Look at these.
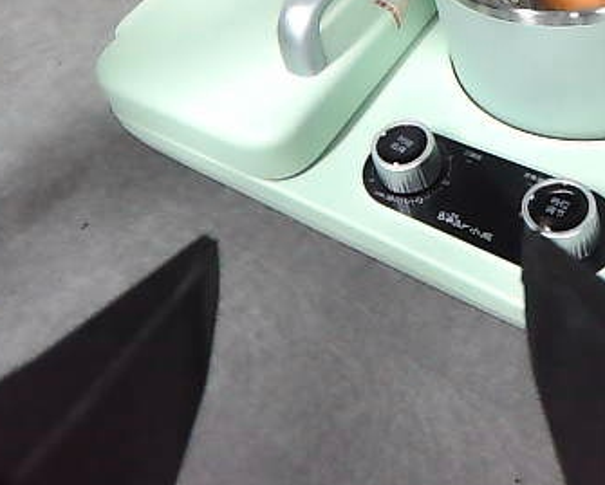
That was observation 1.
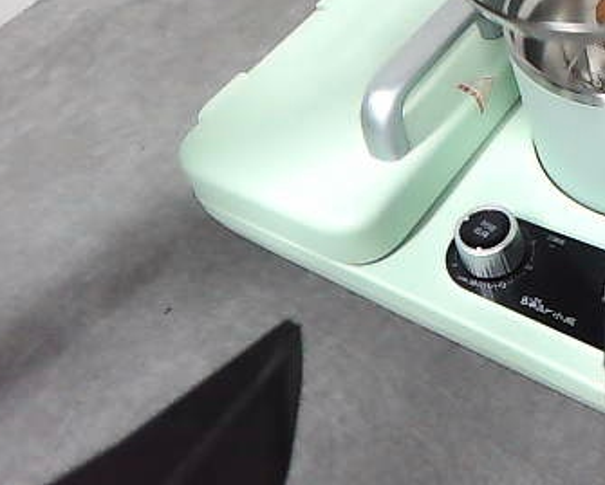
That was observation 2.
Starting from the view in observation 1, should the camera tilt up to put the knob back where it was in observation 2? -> yes
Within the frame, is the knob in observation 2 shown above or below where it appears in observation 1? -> below
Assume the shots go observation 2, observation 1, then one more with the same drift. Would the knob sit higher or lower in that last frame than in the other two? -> higher
